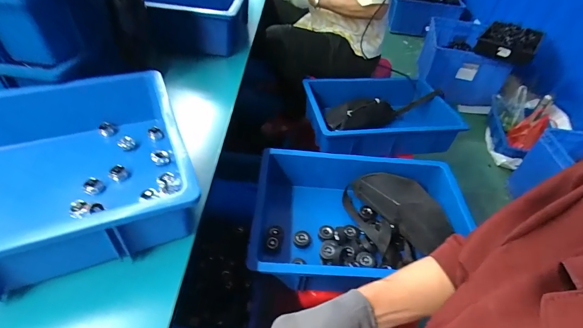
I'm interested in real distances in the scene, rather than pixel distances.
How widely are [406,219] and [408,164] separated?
0.149 meters

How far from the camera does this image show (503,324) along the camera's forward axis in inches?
8.60

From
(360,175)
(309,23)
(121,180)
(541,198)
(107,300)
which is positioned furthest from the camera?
(309,23)

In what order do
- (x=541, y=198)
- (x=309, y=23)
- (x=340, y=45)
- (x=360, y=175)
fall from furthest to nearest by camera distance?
(x=309, y=23), (x=340, y=45), (x=360, y=175), (x=541, y=198)

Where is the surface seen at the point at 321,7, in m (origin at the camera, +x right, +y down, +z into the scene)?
(0.101, -0.520, 1.058)

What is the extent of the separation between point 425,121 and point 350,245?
684 mm

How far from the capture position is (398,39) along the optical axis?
8.029ft

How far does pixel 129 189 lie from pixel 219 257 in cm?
65.7

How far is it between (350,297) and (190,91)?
0.636 m

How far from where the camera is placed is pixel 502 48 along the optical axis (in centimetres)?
183.0

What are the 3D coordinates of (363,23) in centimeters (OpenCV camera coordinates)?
(23.2, -45.6, 103.2)

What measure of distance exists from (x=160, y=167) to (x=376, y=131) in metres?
0.589

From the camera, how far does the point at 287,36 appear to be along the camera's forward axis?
1041mm

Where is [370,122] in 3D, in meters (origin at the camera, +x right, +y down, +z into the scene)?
(0.275, -0.145, 1.107)

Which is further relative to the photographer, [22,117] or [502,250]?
[22,117]

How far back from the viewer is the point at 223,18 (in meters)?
0.690

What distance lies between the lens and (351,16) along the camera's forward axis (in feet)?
3.330

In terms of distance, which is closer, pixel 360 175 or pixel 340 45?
pixel 360 175

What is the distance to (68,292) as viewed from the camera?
1.260 ft

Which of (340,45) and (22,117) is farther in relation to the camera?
(340,45)

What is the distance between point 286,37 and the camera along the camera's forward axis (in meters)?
1.049

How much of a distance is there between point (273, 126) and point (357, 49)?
0.423 meters

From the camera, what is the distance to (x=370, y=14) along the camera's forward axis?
1005mm
